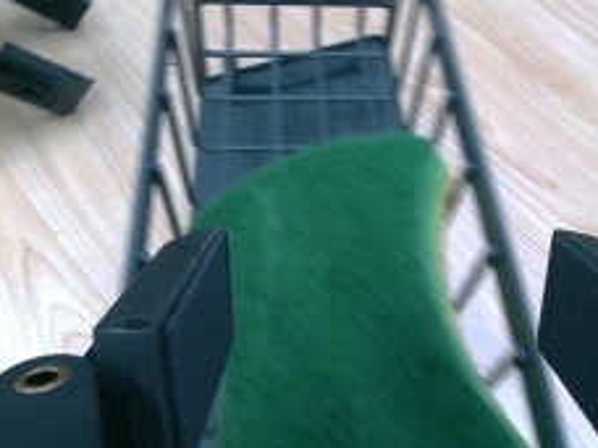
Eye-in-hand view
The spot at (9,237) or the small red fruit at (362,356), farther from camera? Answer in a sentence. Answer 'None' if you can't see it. None
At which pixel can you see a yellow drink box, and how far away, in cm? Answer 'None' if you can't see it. None
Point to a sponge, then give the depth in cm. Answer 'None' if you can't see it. (355,328), 14 cm
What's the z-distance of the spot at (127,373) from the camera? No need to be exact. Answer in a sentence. I'd estimate 7 cm.
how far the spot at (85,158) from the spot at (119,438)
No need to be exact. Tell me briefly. Around 23 cm, point to point.
